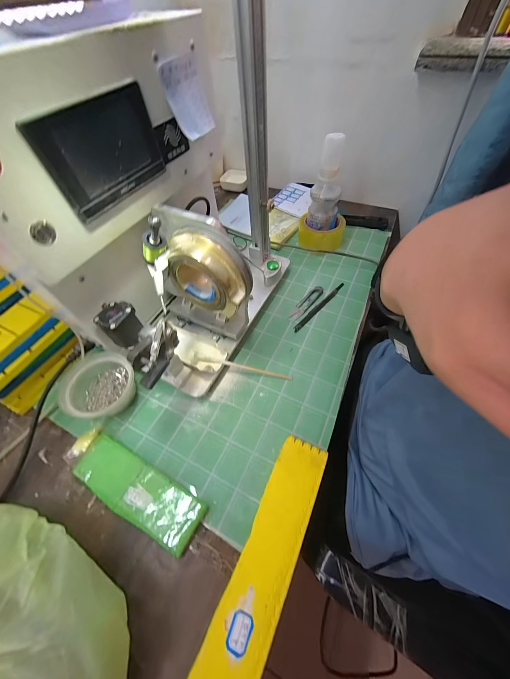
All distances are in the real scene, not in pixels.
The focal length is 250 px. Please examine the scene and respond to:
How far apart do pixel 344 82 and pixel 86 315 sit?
0.660m

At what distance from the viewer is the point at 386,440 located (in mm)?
362

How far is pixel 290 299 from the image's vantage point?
19.46 inches

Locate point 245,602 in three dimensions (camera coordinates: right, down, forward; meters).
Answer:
(-0.009, 0.267, 0.247)

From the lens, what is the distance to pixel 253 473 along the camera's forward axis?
12.68 inches

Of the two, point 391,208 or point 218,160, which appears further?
point 218,160

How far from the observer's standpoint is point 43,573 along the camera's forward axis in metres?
0.225

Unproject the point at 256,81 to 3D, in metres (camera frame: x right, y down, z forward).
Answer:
(0.004, -0.323, 0.311)

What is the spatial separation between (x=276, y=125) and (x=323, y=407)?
744mm

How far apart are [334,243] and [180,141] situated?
35.5cm

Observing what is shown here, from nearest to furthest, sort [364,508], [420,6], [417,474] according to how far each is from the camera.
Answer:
[417,474] < [364,508] < [420,6]

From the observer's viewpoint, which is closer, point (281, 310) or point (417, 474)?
point (417, 474)

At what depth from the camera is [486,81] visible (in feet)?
1.318

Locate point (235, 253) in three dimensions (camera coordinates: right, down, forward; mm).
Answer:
(-21, -100, 291)

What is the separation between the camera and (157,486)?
1.010ft

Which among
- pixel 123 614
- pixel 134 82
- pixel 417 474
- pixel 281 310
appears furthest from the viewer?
pixel 281 310

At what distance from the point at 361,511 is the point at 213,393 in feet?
0.938

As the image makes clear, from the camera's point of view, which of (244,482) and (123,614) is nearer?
(123,614)

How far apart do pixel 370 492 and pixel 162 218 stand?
48.8cm

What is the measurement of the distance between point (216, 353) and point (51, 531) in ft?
0.892

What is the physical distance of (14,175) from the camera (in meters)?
0.212

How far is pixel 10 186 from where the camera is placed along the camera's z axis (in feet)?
0.694

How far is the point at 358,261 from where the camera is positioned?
0.527m
